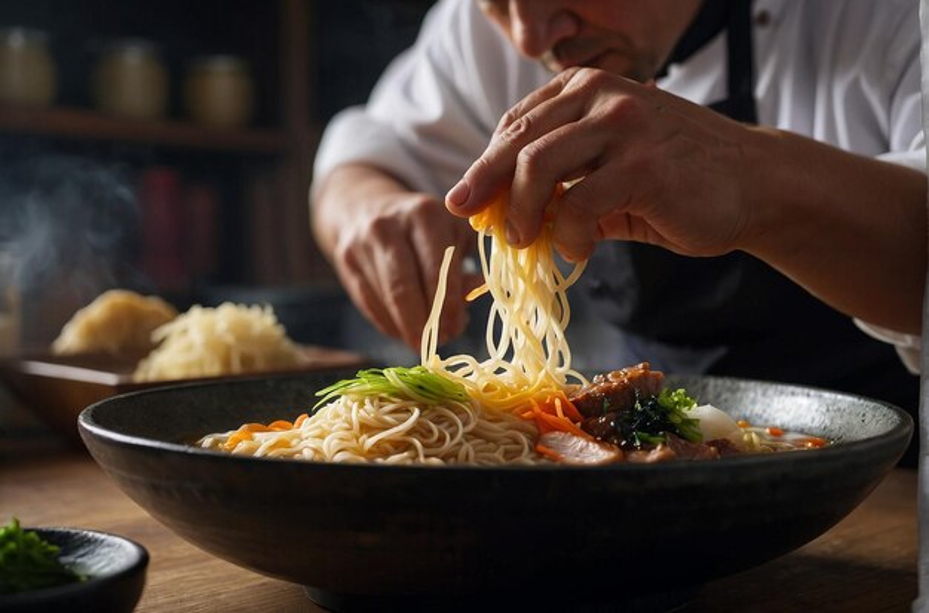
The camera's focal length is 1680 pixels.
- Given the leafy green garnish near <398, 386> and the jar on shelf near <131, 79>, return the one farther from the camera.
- The jar on shelf
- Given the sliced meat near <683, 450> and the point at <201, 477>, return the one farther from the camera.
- The sliced meat near <683, 450>
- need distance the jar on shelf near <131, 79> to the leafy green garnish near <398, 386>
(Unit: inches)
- 54.0 inches
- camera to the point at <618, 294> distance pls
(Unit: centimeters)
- 130.7 centimeters
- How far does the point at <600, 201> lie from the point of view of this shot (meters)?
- 0.841 meters
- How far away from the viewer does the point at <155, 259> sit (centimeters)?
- 225.1 centimeters
